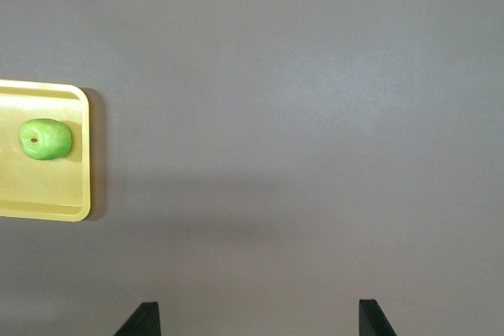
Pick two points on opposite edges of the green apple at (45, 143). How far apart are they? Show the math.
Physical size ≈ 7.5 cm
Edge pixels: (45, 118), (45, 159)
Size in pixels = 159 - 118 = 41 px
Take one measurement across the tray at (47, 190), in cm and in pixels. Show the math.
Physical size ≈ 26.2 cm
Edge pixels: (45, 83), (45, 219)
Size in pixels = 219 - 83 = 136 px
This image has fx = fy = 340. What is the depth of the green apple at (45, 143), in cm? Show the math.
Distance from the camera = focal length · physical size / size in pixels = 340 · 7.5 / 41 = 62.2 cm
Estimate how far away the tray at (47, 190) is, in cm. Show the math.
Distance from the camera = focal length · physical size / size in pixels = 340 · 26.2 / 136 = 65.5 cm
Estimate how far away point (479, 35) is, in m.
0.613
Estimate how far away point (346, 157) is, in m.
0.660
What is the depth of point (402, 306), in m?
0.711
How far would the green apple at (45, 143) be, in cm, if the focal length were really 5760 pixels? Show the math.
Distance from the camera = focal length · physical size / size in pixels = 5760 · 7.5 / 41 = 1053.7 cm
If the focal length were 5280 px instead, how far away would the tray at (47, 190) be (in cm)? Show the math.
Distance from the camera = focal length · physical size / size in pixels = 5280 · 26.2 / 136 = 1017.2 cm
